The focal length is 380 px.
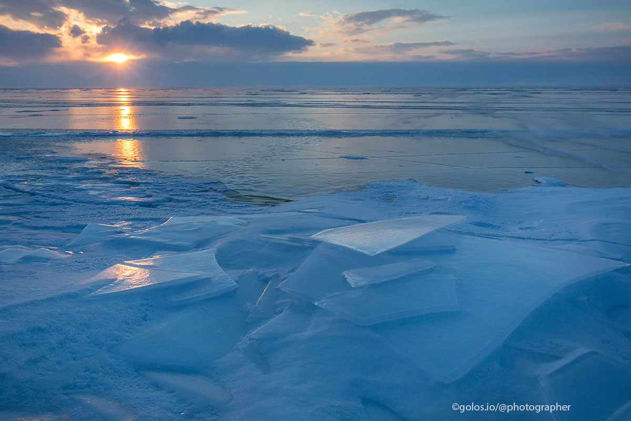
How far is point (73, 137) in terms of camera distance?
10.7m

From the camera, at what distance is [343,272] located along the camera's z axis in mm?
2502

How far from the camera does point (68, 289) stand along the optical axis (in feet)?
7.57

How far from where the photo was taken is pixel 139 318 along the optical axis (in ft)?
7.11

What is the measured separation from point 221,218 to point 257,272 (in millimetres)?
1315

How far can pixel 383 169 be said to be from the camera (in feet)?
23.2

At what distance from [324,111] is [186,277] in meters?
18.8

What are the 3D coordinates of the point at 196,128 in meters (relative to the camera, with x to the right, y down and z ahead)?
(-3.96, -2.72, 12.57)

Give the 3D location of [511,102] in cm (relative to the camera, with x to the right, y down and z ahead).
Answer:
(1432, -790, 2764)

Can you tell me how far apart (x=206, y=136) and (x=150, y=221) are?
759 cm

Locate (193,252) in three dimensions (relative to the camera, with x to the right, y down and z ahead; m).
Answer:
(-0.97, 0.33, 2.99)

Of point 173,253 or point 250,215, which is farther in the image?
point 250,215

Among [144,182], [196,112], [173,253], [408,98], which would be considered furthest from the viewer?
[408,98]

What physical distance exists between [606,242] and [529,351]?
1941 mm

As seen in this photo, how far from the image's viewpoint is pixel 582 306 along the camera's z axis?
2.30 m

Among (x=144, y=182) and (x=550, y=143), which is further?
(x=550, y=143)

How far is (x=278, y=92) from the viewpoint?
173 ft

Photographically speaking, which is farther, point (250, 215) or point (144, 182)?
point (144, 182)

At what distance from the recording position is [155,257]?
2875mm

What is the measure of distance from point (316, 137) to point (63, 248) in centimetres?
859

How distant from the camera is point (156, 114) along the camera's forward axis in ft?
59.5

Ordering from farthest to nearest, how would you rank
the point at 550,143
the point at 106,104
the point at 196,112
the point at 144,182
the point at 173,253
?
the point at 106,104 → the point at 196,112 → the point at 550,143 → the point at 144,182 → the point at 173,253

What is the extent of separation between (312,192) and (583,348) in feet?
13.0
